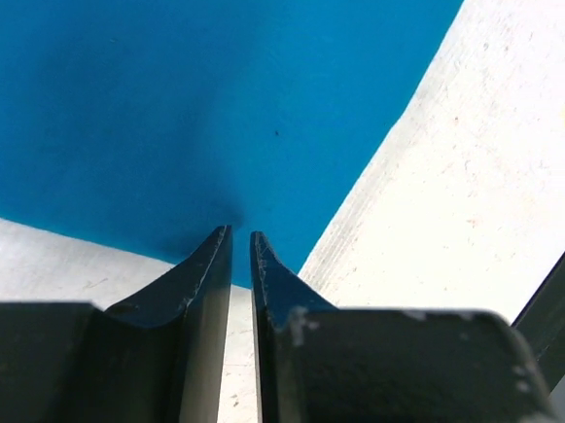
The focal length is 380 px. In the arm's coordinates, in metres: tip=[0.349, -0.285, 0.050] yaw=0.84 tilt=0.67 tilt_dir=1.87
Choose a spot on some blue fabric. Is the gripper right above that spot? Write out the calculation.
Blue fabric: pixel (139, 102)
Going straight down, the gripper lands at: (217, 211)
Error right in the picture ≈ -0.031 m
Error up in the picture ≈ 0.051 m
Picture right, in the arm's axes = (cos(yaw), sin(yaw)) = (cos(0.84), sin(0.84)) = (0.667, 0.745)
Picture up, in the arm's axes = (-sin(yaw), cos(yaw)) = (-0.745, 0.667)
Move = error right × picture right + error up × picture up = -0.031 × (0.667, 0.745) + 0.051 × (-0.745, 0.667) = (-0.059, 0.011) m
Target = tip + move = (0.349, -0.285) + (-0.059, 0.011) = (0.290, -0.274) m
Distance to move = √((-0.059)² + 0.011²) = 0.060 m
Lined up (within 0.02 m)? 0.060 ≥ 0.02, so no
